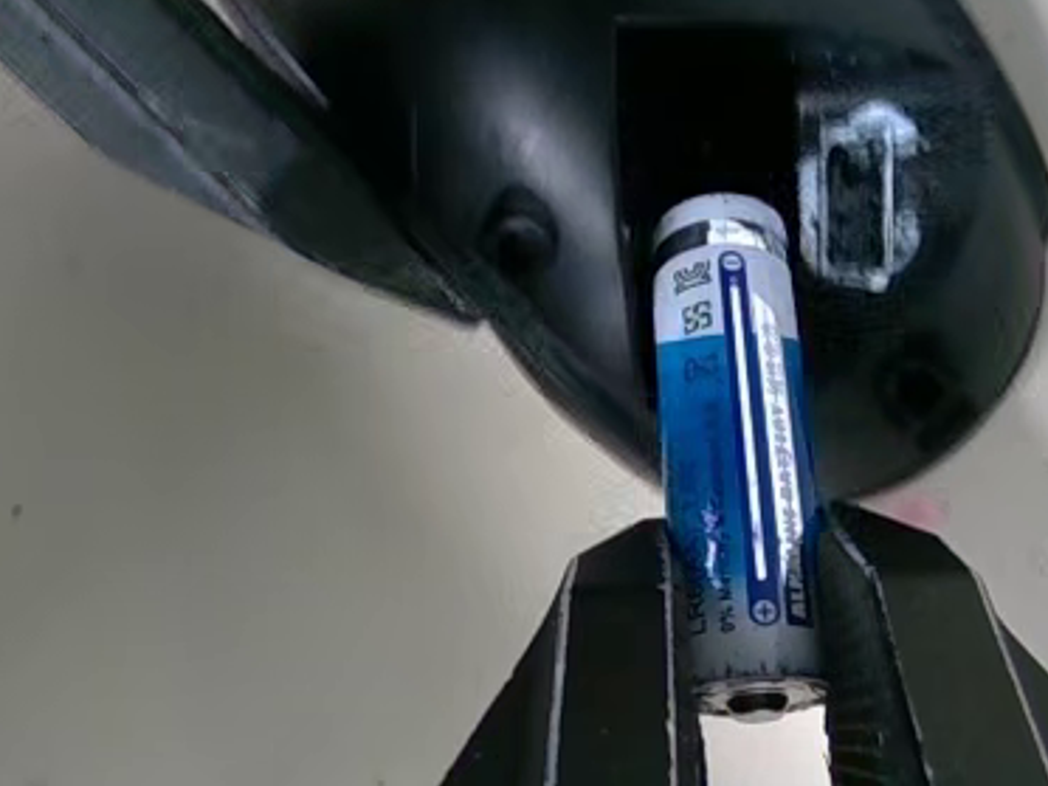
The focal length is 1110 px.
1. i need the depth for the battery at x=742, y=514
The battery at x=742, y=514 lies at roughly 94 millimetres from the camera.
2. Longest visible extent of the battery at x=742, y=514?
The longest visible dimension of the battery at x=742, y=514 is 49 millimetres.
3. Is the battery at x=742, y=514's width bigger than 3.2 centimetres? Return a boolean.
False
